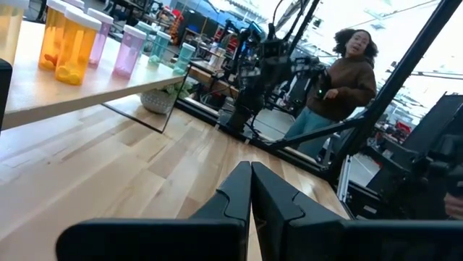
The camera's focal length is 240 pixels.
Question: If a sonar at the camera pinged, whose echo would come back last, the white cap at pixel x=73, y=14 or the pink bottle at pixel x=134, y=37?
Answer: The pink bottle

Question: Poking the yellow bottle at pixel x=82, y=26 so it moves toward the image's vertical centre line: right or left side?
Answer: Left

